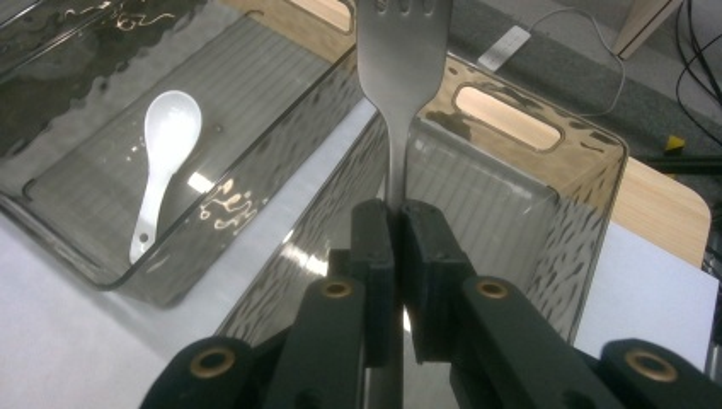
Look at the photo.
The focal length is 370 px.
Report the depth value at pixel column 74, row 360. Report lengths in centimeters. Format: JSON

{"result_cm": 23.0}

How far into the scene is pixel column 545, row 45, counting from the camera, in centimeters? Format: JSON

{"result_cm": 137.7}

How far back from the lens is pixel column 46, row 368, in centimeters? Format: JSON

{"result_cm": 22.7}

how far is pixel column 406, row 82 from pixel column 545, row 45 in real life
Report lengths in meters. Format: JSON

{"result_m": 1.548}

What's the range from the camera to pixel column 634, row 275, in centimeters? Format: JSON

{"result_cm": 29.1}

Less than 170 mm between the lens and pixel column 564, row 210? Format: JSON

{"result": false}

